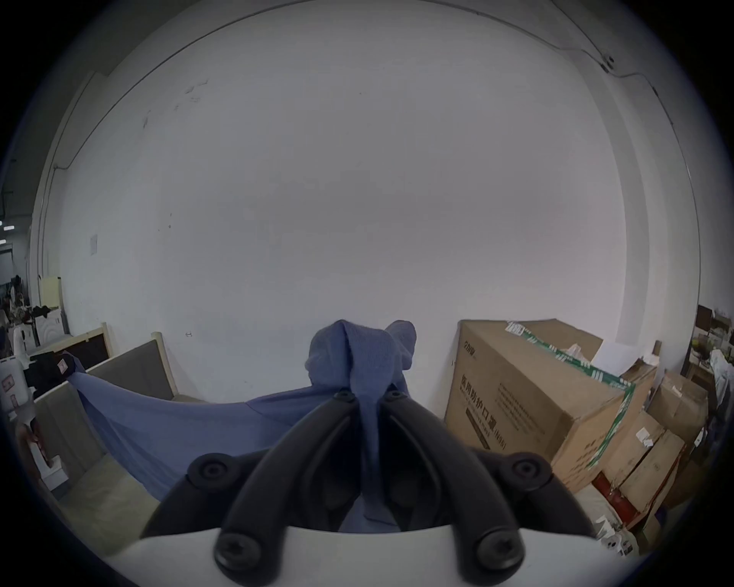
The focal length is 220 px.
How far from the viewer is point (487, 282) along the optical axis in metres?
0.776

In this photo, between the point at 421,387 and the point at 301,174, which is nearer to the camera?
the point at 301,174

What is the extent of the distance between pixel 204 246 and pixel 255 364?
575 mm

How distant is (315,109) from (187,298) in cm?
103.1

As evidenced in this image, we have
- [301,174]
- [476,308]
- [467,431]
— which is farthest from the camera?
[476,308]

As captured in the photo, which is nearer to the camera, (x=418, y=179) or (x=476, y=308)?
(x=418, y=179)

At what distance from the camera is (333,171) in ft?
2.368

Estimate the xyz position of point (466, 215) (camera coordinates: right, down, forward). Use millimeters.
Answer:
(381, -297, 735)

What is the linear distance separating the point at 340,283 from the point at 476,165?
0.723 metres

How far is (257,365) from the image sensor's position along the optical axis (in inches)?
33.63

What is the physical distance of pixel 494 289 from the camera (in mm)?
778

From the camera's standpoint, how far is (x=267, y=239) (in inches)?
30.18

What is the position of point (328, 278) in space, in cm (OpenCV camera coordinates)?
(-14.1, -5.8, 78.9)

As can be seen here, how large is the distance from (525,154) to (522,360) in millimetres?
870

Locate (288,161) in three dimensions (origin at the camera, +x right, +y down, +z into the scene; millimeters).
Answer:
(-308, -520, 714)

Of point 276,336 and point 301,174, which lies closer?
point 301,174

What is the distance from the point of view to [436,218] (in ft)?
2.440

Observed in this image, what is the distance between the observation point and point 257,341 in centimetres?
83.6

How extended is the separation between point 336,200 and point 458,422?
3.203 feet

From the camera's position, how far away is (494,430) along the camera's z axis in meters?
0.466

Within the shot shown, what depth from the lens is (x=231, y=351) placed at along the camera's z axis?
0.847 meters

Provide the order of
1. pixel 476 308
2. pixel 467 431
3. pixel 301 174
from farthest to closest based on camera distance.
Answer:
pixel 476 308, pixel 301 174, pixel 467 431

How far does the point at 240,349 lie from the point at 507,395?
101.1cm
